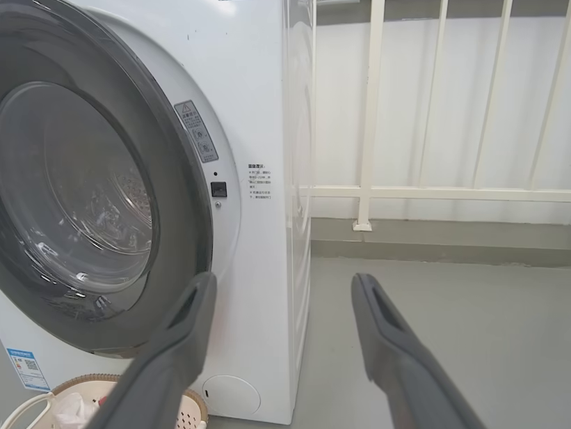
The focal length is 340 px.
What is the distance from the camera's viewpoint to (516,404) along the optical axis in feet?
2.209

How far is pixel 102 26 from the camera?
385 mm

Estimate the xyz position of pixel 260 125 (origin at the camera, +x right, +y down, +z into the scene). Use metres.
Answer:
(-0.034, -0.111, 0.445)

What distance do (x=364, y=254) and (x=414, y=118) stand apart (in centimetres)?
56.3

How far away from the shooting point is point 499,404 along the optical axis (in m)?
0.677

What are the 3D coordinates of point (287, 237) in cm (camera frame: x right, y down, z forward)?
(0.1, 3.3, 49.6)

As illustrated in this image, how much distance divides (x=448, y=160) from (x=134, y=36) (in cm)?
128.2

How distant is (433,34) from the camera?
131.1 cm

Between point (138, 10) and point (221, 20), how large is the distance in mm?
103

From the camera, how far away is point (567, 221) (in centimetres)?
145.5

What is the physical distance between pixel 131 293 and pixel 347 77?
45.55 inches

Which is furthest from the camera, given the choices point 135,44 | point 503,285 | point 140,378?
point 503,285

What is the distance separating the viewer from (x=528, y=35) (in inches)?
49.00

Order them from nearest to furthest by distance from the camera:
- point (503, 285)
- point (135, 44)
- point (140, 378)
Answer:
point (140, 378)
point (135, 44)
point (503, 285)

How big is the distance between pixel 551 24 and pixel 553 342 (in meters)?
1.047

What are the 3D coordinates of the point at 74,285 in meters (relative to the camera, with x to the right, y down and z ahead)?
(-0.359, 0.119, 0.551)

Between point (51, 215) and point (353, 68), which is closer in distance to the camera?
point (51, 215)

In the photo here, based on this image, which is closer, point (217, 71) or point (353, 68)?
point (217, 71)

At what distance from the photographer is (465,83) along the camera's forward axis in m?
1.334

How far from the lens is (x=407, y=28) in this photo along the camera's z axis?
1319mm

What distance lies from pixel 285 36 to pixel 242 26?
0.050 m

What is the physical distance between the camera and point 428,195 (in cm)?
140.3

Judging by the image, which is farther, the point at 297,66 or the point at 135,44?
the point at 297,66
